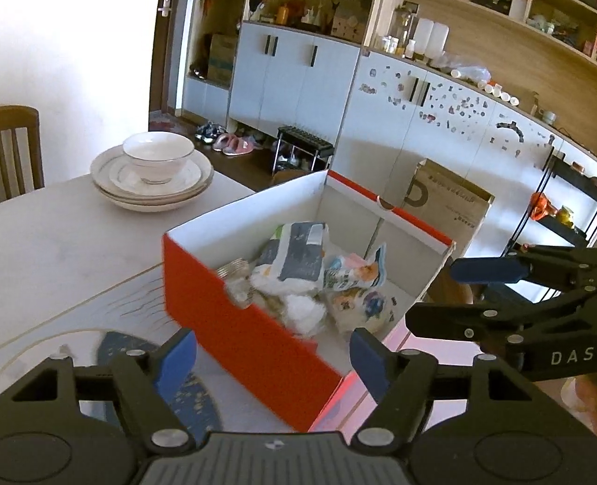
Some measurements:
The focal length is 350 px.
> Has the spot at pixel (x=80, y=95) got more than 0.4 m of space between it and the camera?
yes
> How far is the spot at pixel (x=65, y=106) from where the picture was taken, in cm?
96.4 cm
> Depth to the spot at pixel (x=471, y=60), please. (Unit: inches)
68.4 in
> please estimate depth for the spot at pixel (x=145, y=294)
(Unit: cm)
38.7 cm
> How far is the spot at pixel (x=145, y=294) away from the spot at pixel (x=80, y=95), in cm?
102.6 cm
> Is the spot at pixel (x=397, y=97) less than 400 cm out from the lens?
yes
